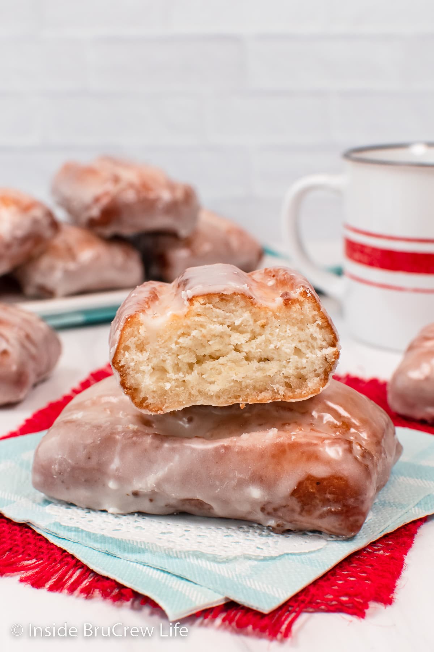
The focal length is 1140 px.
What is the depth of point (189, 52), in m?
0.669
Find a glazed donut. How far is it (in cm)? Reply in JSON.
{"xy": [222, 458], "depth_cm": 31.9}
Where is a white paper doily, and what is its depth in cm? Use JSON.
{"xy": [186, 533], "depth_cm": 31.5}
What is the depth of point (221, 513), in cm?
32.0
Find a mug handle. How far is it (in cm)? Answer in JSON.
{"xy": [294, 234], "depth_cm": 52.4}
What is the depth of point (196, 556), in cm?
30.4
